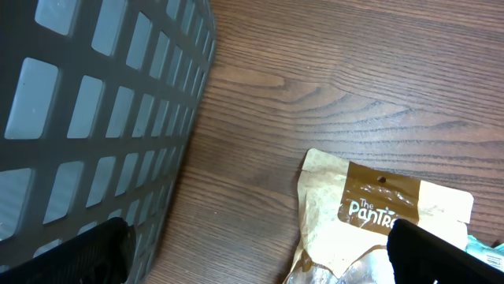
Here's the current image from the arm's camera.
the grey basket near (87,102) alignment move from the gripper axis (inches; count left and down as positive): [2.8, -1.5]
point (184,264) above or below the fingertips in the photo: below
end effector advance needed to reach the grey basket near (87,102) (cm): 3.6
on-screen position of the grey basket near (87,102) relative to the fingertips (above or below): above
